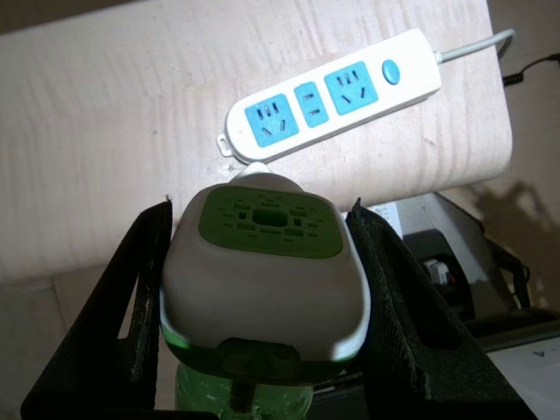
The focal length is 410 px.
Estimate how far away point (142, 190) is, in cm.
35.4
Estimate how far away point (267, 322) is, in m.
0.080
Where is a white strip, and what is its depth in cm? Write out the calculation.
Position in the image: (329, 94)
Endpoints: (351, 54), (376, 117)
Size in the image = √((376 − 351)² + (117 − 54)²) = 68 px
True size ≈ 5.2 cm
Distance from the camera = focal length × true size / size in the image = 410 × 5.2 / 68 = 31.4 cm
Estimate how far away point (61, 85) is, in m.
0.352
